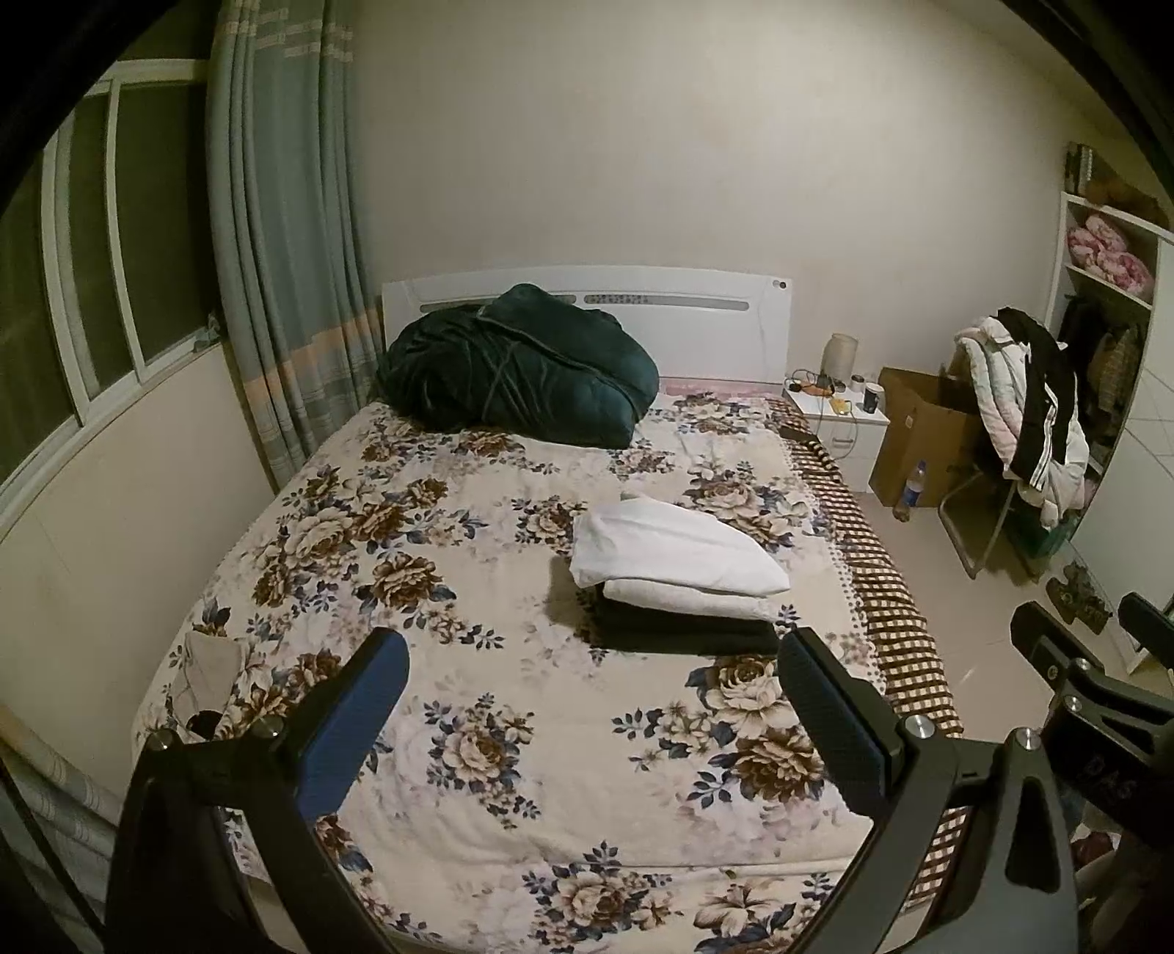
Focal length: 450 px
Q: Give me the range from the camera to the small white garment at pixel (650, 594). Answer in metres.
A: 0.703 metres
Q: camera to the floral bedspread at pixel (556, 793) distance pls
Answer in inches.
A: 22.0 inches
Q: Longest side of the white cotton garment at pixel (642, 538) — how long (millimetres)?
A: 350 millimetres
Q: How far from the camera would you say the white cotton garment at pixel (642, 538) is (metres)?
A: 0.770 metres
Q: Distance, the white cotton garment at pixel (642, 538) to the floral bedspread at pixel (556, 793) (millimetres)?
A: 443 millimetres
